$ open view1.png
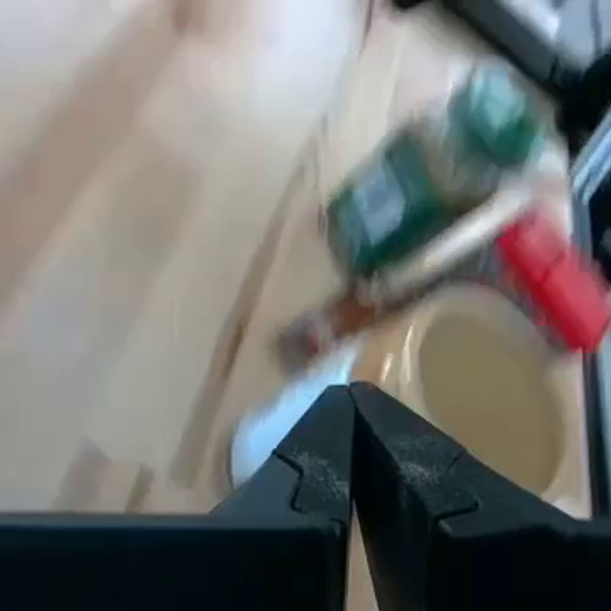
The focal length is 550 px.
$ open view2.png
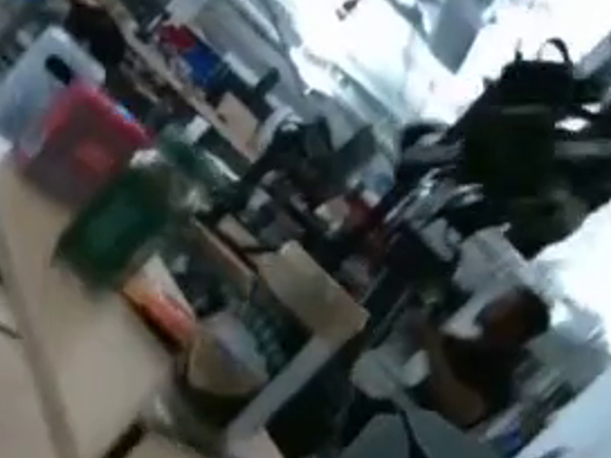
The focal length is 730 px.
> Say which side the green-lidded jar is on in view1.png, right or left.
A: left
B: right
B: right
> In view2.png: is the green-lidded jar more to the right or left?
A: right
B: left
B: left
